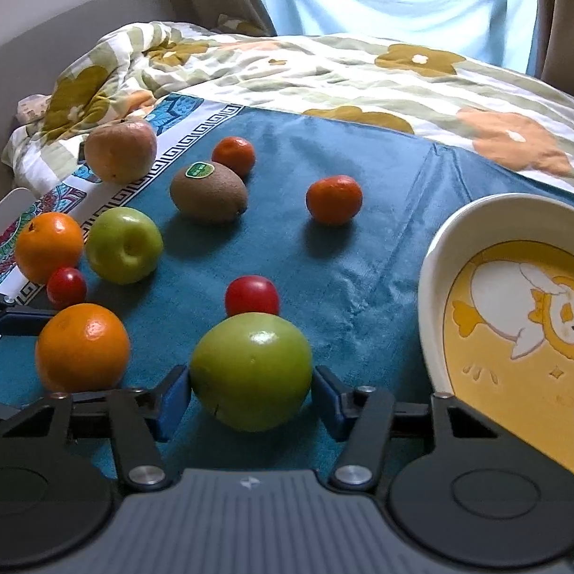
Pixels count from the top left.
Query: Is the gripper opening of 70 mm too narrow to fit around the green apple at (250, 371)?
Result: no
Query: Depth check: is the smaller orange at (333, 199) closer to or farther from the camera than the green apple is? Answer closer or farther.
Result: farther
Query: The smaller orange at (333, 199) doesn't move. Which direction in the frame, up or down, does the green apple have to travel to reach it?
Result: up
